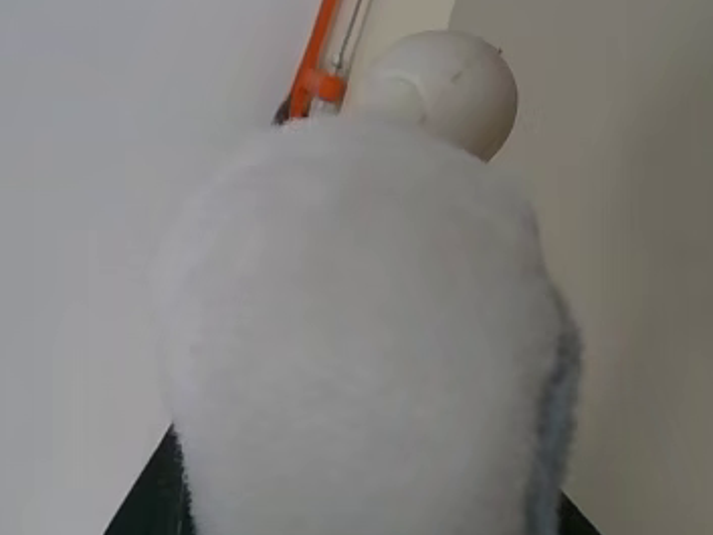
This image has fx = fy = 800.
Estimate the distance from the camera to point <287, 11>.

The depth of point <287, 11> is 18.6 in.

How far into the scene is point <350, 31>, counting from the camera?

The camera is separated from point <350, 31> by 18.8 in.

Give me the range from the camera to point <265, 481>.

Measured from the camera, point <265, 481> is 2.3 in away.

how far point <487, 414> from point <279, 527>

The segment joining point <487, 414> and point <279, 527> has a length of 0.7 in.

Along the viewing direction, how far away is point <487, 414>?

Point <487, 414> appears at a camera distance of 2.3 in.

